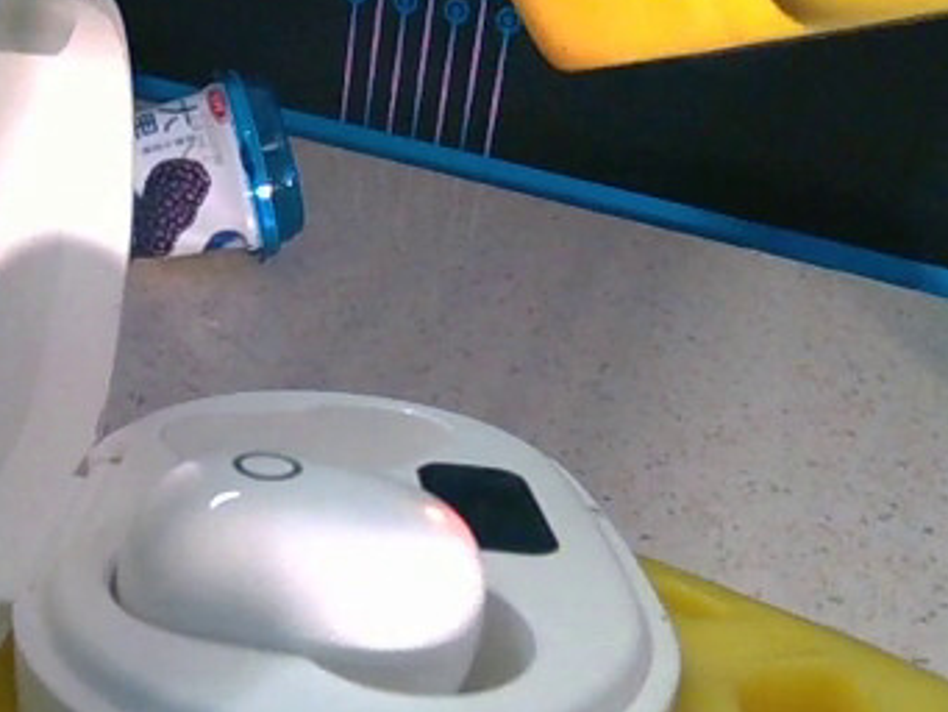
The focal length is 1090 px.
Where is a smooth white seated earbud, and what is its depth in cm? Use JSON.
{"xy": [346, 571], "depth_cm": 5.8}
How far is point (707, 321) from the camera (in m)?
0.551
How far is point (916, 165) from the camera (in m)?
0.642
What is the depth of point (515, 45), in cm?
72.1
